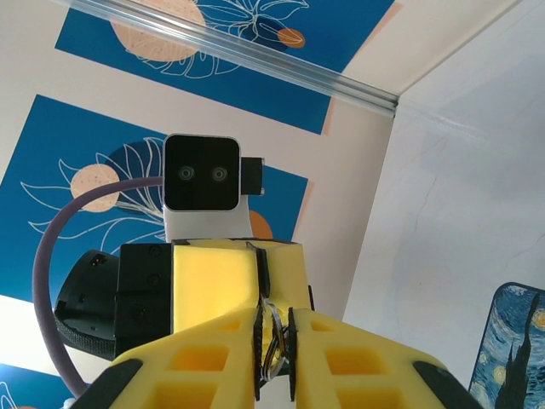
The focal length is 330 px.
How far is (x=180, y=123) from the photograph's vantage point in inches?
29.11

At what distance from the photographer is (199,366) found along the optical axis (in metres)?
0.07

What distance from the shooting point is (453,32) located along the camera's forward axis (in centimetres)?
55.1

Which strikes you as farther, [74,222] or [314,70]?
[314,70]

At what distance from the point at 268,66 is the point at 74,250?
1.909 feet

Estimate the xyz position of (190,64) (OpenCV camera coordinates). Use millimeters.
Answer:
(-180, -314, 751)

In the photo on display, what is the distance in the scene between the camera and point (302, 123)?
2.540ft

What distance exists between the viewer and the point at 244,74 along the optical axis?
0.77 m

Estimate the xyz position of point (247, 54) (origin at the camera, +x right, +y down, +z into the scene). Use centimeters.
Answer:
(-5.1, -33.5, 75.2)

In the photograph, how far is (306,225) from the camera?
0.75m

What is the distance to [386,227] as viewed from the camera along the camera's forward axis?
1.971ft

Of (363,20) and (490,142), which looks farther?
(363,20)

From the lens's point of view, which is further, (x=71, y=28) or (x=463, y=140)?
(x=71, y=28)

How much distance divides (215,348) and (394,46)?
68.7cm

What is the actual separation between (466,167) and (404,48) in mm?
310

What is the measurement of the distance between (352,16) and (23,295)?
2.722 ft

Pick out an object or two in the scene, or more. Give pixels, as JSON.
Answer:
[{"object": "metal ring", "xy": [274, 342]}]

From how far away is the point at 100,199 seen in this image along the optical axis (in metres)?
0.70
